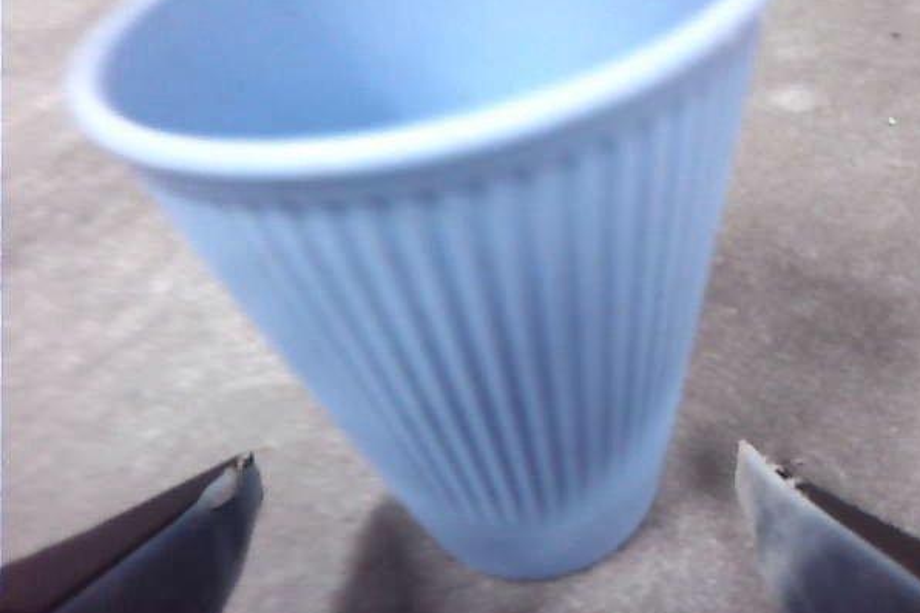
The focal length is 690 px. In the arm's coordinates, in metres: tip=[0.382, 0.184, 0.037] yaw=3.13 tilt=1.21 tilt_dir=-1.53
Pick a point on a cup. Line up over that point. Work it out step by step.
Cup: at (449, 264)
Where the gripper would land: (517, 538)
Error right in the picture ≈ 0.002 m
Error up in the picture ≈ -0.027 m (measured parallel to the ground, though from here the point appears above the landing spot)
Picture right, in the arm's axes = (cos(yaw), sin(yaw)) = (cos(3.13), sin(3.13)) = (-1.000, 0.012)
Picture up, in the arm's axes = (-sin(yaw), cos(yaw)) = (-0.012, -1.000)
Move = error right · picture right + error up · picture up = 0.002 · (-1.000, 0.012) + (-0.027) · (-0.012, -1.000) = (-0.002, 0.027) m
Goal = tip + move = (0.382, 0.184) + (-0.002, 0.027) = (0.380, 0.211) m
Length of the move = √((-0.002)² + 0.027²) = 0.027 m
Lined up already (within 0.02 m)? 0.027 ≥ 0.02, so no
